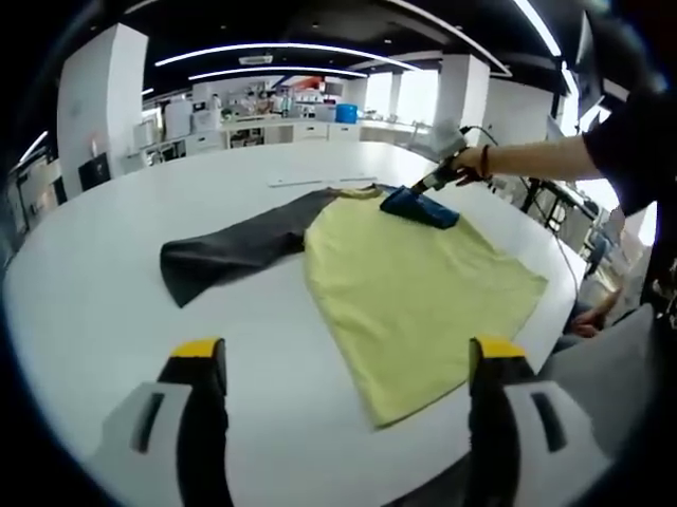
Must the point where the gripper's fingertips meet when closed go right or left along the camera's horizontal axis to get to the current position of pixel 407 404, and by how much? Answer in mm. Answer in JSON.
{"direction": "right", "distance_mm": 53}

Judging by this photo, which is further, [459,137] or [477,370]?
[459,137]

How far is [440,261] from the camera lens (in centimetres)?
31.4

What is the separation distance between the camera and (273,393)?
14.8 cm

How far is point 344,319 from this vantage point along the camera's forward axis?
219mm

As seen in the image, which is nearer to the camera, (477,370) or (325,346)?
(477,370)

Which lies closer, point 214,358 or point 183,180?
point 214,358

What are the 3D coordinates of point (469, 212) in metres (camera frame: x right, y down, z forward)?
(0.301, -0.092, 0.487)

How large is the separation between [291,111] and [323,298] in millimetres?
5750

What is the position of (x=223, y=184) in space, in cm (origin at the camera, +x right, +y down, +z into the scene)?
(-32.1, -17.2, 50.4)

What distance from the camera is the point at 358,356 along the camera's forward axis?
186 mm

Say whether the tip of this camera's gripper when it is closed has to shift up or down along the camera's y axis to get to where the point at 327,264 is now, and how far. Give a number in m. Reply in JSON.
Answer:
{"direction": "up", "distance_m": 0.032}

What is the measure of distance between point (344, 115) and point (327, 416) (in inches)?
111.09

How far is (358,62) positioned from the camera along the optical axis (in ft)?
15.536

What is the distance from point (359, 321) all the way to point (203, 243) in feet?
0.767

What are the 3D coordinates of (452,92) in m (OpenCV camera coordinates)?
(2.030, -3.038, 3.153)

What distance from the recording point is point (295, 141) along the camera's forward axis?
2166 millimetres

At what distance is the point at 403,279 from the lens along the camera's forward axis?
0.906ft

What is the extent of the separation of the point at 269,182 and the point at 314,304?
40.2 centimetres

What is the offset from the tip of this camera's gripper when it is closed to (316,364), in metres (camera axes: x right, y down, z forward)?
(-0.024, 0.050, 0.053)

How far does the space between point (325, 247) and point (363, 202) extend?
0.179m

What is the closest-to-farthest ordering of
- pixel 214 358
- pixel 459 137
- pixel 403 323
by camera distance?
pixel 214 358 < pixel 403 323 < pixel 459 137

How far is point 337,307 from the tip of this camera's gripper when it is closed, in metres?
0.107

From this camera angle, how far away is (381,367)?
0.178 metres

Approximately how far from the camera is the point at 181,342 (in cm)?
16.5

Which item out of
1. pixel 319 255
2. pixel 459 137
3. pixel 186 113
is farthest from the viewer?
pixel 186 113

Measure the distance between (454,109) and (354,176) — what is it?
13.755 feet
